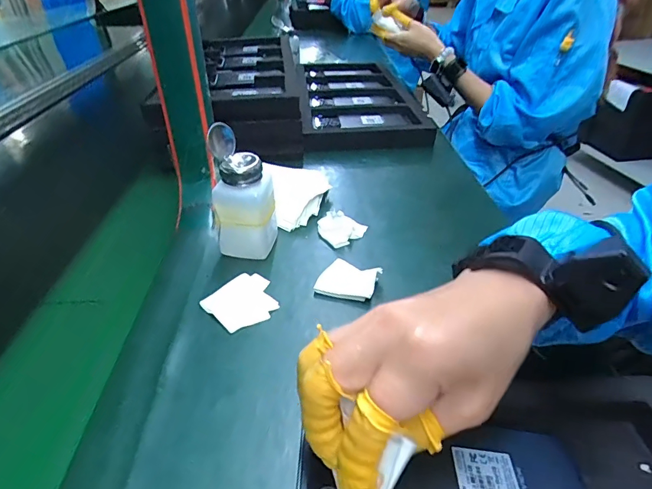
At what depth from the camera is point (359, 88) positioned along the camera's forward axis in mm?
851

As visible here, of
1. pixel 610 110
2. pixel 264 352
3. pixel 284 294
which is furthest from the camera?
pixel 610 110

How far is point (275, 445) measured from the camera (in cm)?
28.5

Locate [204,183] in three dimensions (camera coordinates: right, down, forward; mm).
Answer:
(-141, -70, 490)

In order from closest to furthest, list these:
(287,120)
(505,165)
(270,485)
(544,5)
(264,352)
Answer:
1. (270,485)
2. (264,352)
3. (287,120)
4. (544,5)
5. (505,165)

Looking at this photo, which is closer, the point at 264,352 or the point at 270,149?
the point at 264,352

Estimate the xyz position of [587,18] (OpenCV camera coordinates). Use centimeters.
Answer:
(41.0, -35.4, 66.5)

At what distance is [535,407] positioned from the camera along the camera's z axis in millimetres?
276

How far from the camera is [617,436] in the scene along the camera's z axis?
0.884 ft

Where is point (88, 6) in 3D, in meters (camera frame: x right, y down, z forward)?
(-1.031, -1.031, 1.840)

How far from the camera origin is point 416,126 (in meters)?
0.664

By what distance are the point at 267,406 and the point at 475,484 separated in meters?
0.147

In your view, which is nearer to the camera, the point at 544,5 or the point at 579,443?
the point at 579,443

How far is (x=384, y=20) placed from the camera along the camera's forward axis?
0.862 m

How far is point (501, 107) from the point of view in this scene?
789 mm

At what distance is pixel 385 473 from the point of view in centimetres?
19.8

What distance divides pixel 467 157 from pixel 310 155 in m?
0.429

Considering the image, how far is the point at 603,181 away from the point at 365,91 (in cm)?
152.9

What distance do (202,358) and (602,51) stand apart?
0.759 metres

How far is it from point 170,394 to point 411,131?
1.684 ft

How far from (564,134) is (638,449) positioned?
0.759m

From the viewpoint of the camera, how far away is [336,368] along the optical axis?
0.196 metres

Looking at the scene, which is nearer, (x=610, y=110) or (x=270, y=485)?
(x=270, y=485)
